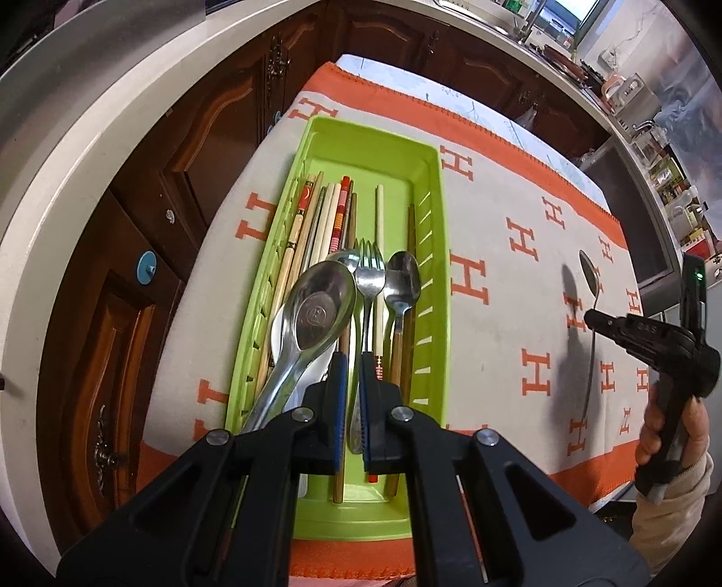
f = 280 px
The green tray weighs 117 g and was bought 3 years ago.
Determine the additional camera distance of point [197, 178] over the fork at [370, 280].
Around 5 inches
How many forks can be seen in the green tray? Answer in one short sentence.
There is one fork in the green tray.
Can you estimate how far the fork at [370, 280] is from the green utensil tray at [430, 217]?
Around 3 inches
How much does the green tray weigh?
117 g
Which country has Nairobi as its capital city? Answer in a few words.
Kenya
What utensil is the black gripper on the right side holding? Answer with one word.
Spoon
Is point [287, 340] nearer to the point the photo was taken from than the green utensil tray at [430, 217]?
Yes
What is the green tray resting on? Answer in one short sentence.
The green tray is on a pale cloth with an orange border and orange H shapes.
